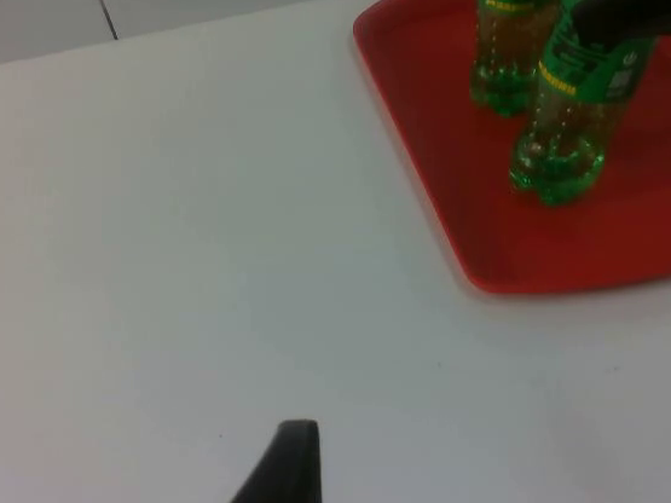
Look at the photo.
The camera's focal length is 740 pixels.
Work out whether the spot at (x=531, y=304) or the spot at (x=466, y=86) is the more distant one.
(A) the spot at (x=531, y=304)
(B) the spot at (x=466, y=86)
B
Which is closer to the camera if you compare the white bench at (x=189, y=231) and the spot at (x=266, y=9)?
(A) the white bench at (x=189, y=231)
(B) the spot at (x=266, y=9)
A
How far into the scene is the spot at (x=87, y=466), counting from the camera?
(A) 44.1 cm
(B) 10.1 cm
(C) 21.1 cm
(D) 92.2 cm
A
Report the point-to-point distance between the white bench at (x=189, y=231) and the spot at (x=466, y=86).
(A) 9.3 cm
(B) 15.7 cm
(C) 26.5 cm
C
